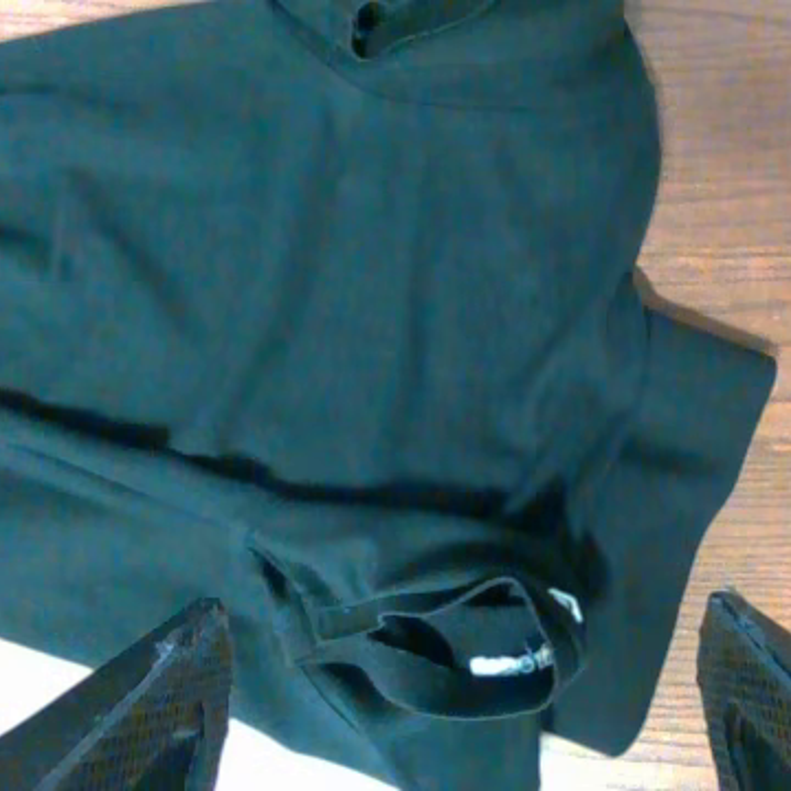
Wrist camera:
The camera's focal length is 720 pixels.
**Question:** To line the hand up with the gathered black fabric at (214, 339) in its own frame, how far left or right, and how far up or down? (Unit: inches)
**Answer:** left 4.7 inches, down 1.9 inches

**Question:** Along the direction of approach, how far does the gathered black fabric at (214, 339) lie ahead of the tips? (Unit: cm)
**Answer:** about 25.0 centimeters

